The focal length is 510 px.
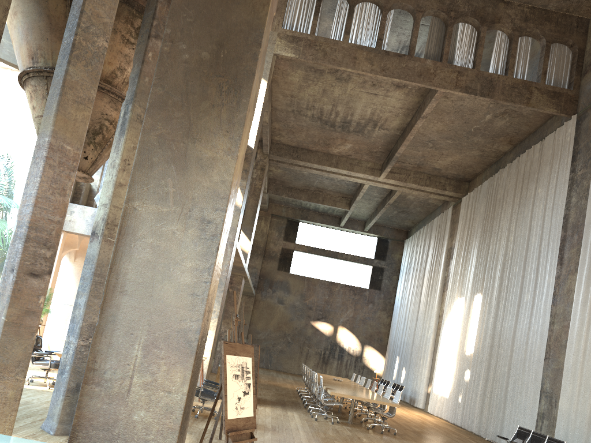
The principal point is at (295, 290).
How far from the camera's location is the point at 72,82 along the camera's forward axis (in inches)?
190

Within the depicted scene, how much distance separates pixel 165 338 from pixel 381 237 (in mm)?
25528

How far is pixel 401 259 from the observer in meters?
29.7

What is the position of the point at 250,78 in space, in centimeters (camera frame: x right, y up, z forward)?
(-50, 236, 566)

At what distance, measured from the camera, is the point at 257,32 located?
18.7 ft

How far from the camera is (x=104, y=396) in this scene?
525 centimetres

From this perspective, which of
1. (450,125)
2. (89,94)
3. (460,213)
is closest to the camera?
(89,94)

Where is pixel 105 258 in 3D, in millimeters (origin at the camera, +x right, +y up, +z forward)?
(-2447, 405, 6546)

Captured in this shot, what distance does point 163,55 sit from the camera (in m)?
5.63

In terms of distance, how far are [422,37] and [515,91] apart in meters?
7.07

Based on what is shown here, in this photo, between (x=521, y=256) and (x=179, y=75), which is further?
(x=521, y=256)

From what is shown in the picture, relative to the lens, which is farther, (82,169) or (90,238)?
(82,169)

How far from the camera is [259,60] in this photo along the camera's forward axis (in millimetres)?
5734

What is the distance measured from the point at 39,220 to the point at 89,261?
1913mm

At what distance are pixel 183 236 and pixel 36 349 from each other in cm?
576

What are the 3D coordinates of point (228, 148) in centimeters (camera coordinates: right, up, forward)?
(-73, 155, 557)

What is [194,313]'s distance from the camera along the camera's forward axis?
5.37 meters

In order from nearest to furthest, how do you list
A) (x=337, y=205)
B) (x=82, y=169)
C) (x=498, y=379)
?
(x=82, y=169) < (x=498, y=379) < (x=337, y=205)

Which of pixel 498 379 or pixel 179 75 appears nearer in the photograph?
pixel 179 75

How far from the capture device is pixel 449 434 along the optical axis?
14321 mm

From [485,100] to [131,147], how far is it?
11.2 metres

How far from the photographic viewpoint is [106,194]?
6630 mm

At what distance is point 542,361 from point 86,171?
35.3ft
